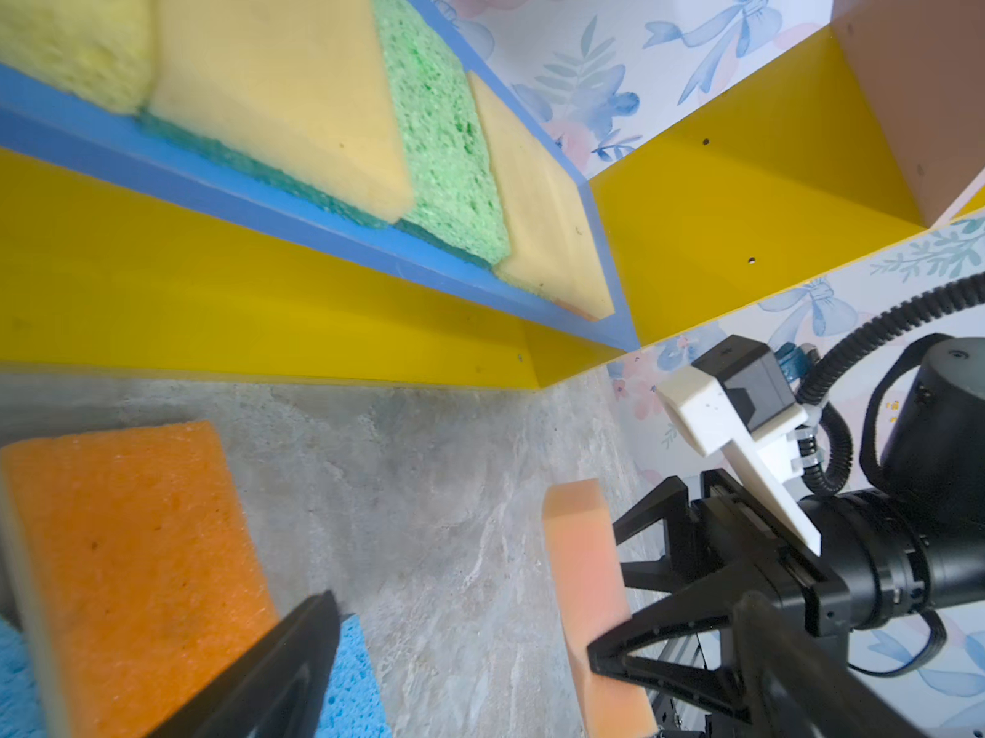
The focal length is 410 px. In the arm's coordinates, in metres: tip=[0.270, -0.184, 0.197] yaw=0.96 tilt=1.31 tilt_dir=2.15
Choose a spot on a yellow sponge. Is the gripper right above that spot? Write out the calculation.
Yellow sponge: at (83, 44)
Going straight down, the gripper lands at: (214, 665)
Gap right in the image ≈ -0.115 m
Gap up in the image ≈ 0.086 m
Image right, in the arm's axes = (cos(yaw), sin(yaw)) = (cos(0.96), sin(0.96)) = (0.574, 0.819)
Image up, in the arm's axes = (-sin(yaw), cos(yaw)) = (-0.819, 0.574)
Move = gap right × image right + gap up × image up = -0.115 × (0.574, 0.819) + 0.086 × (-0.819, 0.574) = (-0.136, -0.045) m
Target = tip + move = (0.270, -0.184) + (-0.136, -0.045) = (0.134, -0.229) m
Distance to move = √((-0.136)² + (-0.045)²) = 0.143 m
Lined up (within 0.02 m)? 0.143 ≥ 0.02, so no
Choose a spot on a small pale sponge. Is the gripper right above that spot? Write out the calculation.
Small pale sponge: at (554, 267)
Going straight down, the gripper lands at: (214, 665)
Gap right in the image ≈ 0.053 m
Gap up in the image ≈ 0.184 m
Image right, in the arm's axes = (cos(yaw), sin(yaw)) = (cos(0.96), sin(0.96)) = (0.574, 0.819)
Image up, in the arm's axes = (-sin(yaw), cos(yaw)) = (-0.819, 0.574)
Move = gap right × image right + gap up × image up = 0.053 × (0.574, 0.819) + 0.184 × (-0.819, 0.574) = (-0.120, 0.149) m
Target = tip + move = (0.270, -0.184) + (-0.120, 0.149) = (0.150, -0.035) m
Distance to move = √((-0.120)² + 0.149²) = 0.191 m
Lined up (within 0.02 m)? 0.191 ≥ 0.02, so no
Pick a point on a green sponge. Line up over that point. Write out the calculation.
Green sponge: at (456, 216)
Going straight down, the gripper lands at: (214, 665)
Gap right in the image ≈ -0.023 m (as if seen from straight overhead; perspective puts the point's pixel right of the landing spot)
Gap up in the image ≈ 0.140 m
Image right, in the arm's axes = (cos(yaw), sin(yaw)) = (cos(0.96), sin(0.96)) = (0.574, 0.819)
Image up, in the arm's axes = (-sin(yaw), cos(yaw)) = (-0.819, 0.574)
Move = gap right × image right + gap up × image up = -0.023 × (0.574, 0.819) + 0.140 × (-0.819, 0.574) = (-0.128, 0.062) m
Target = tip + move = (0.270, -0.184) + (-0.128, 0.062) = (0.142, -0.122) m
Distance to move = √((-0.128)² + 0.062²) = 0.142 m
Already lined up (within 0.02 m)? 0.142 ≥ 0.02, so no
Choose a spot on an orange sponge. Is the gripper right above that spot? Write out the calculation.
Orange sponge: at (579, 534)
Going straight down, the gripper lands at: (214, 665)
Gap right in the image ≈ 0.082 m
Gap up in the image ≈ 0.045 m
Image right, in the arm's axes = (cos(yaw), sin(yaw)) = (cos(0.96), sin(0.96)) = (0.574, 0.819)
Image up, in the arm's axes = (-sin(yaw), cos(yaw)) = (-0.819, 0.574)
Move = gap right × image right + gap up × image up = 0.082 × (0.574, 0.819) + 0.045 × (-0.819, 0.574) = (0.010, 0.093) m
Target = tip + move = (0.270, -0.184) + (0.010, 0.093) = (0.280, -0.091) m
Distance to move = √(0.010² + 0.093²) = 0.094 m
Lined up (within 0.02 m)? 0.094 ≥ 0.02, so no
